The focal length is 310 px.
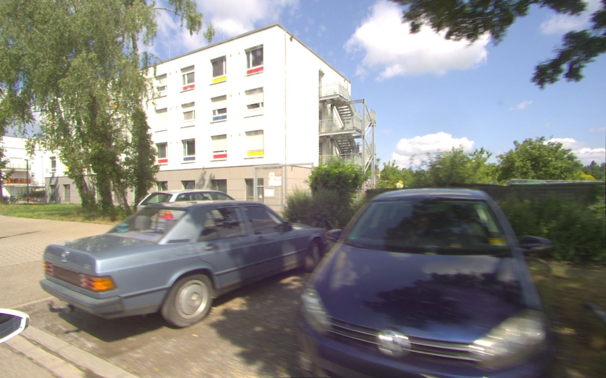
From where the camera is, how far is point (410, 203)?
3.35 meters

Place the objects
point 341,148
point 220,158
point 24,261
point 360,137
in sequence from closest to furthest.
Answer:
point 24,261 < point 220,158 < point 360,137 < point 341,148

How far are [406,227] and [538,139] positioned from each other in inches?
843

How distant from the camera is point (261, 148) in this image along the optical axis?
21536 mm

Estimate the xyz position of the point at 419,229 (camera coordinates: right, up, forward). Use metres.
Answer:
(1.71, -0.50, 4.56)

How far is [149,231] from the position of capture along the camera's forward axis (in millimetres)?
4578

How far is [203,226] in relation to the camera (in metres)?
3.76

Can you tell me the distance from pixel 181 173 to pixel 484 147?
1092 inches

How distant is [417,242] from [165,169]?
1036 inches

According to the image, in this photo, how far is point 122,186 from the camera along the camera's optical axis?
12.9 meters

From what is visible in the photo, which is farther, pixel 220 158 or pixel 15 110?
pixel 220 158

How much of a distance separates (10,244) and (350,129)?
67.8ft

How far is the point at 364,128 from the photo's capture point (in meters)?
25.2

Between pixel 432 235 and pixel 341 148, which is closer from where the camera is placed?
pixel 432 235

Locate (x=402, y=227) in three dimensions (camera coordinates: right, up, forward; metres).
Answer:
(1.53, -0.48, 4.78)

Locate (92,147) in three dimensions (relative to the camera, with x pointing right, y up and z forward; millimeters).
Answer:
(-8414, 1823, 12377)

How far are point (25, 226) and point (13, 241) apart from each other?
147 inches

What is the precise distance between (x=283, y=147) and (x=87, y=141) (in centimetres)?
1133

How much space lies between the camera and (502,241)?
261 centimetres

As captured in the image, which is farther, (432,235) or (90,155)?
(90,155)

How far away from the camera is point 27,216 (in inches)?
597

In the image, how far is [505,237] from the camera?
263cm

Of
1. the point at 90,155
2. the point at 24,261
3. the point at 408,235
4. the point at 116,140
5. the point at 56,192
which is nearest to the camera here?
the point at 408,235
